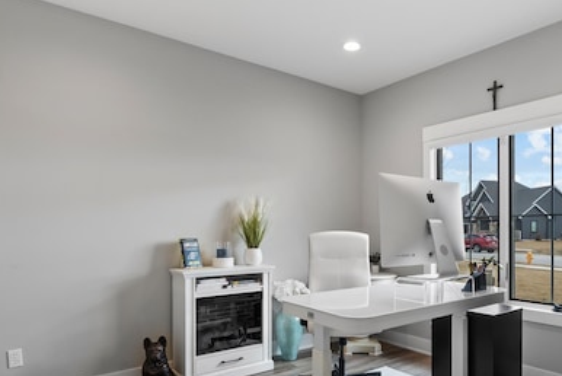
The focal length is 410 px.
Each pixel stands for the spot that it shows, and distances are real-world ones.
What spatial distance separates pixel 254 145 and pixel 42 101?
159 centimetres

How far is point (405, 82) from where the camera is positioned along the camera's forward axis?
13.6 feet

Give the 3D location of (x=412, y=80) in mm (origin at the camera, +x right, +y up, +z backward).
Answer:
(1338, 1065, -4066)

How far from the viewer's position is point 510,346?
7.32 feet

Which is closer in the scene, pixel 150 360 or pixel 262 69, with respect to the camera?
pixel 150 360

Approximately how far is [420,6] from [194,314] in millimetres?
2741

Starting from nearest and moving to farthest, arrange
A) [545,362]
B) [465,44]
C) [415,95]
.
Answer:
[545,362] < [465,44] < [415,95]

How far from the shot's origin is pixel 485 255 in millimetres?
3309

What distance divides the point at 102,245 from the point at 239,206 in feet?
3.66

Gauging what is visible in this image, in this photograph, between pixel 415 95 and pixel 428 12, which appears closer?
pixel 428 12

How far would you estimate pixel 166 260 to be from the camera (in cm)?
343

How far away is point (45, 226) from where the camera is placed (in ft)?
10.00

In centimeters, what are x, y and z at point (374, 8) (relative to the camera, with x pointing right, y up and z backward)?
(68, 125, -293)

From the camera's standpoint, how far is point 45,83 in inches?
124

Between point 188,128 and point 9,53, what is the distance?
1.20 m

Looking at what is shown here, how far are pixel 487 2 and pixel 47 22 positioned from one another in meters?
2.98

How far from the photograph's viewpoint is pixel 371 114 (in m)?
4.55

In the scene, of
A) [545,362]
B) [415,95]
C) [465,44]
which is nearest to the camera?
[545,362]

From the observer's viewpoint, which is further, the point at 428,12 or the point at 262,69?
the point at 262,69

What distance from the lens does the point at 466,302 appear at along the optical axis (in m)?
2.01

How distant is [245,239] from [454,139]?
207cm

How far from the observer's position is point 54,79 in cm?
317

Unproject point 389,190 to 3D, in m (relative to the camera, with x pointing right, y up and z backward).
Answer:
(0.59, -0.01, -2.15)
